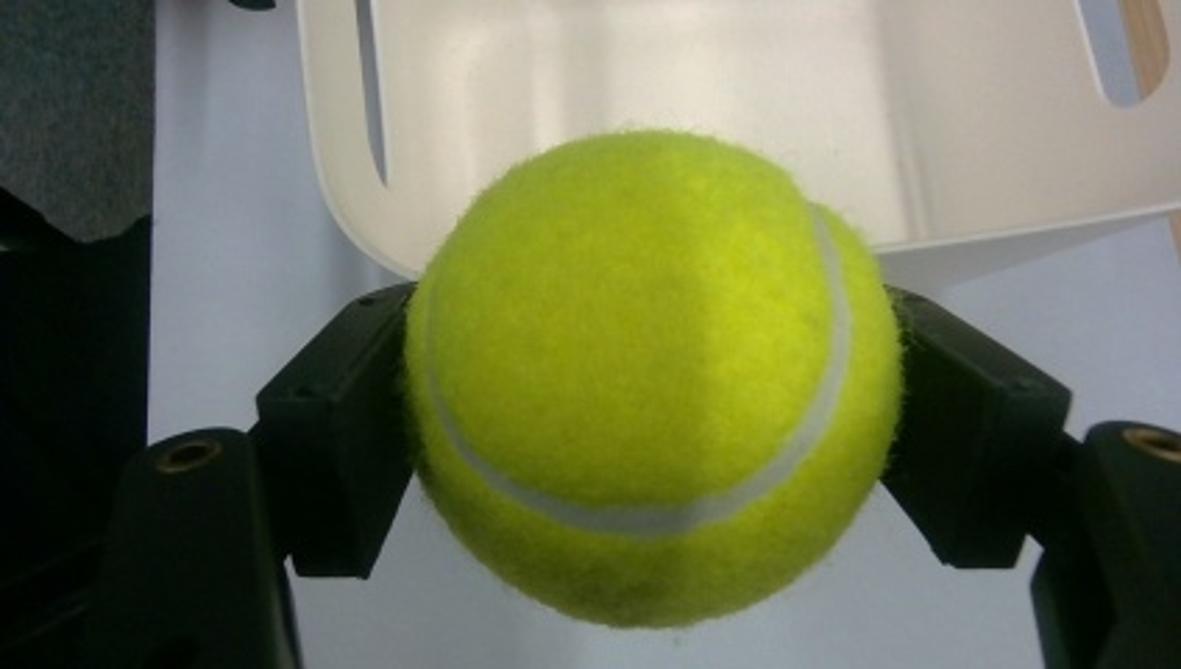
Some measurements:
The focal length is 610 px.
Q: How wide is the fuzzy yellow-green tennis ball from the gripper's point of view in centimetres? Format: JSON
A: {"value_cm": 6.3}
